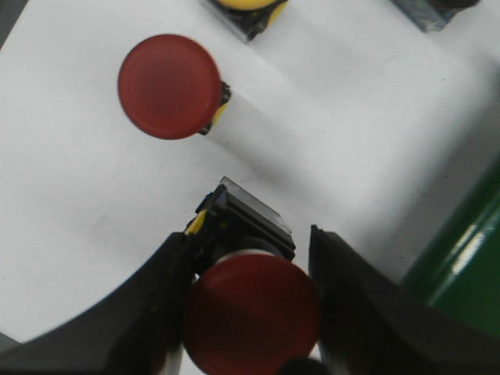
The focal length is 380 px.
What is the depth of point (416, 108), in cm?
22.6
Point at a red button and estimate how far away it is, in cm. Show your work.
Pixel: (169, 78)
Opposite edges: (169, 34), (169, 138)
Apparent size = 138 - 34 = 104 px
Real size: about 3.8 cm
Depth = focal length * real size / apparent size = 380 * 3.8 / 104 = 13.9 cm
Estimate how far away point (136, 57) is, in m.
0.140
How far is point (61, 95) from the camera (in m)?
0.213
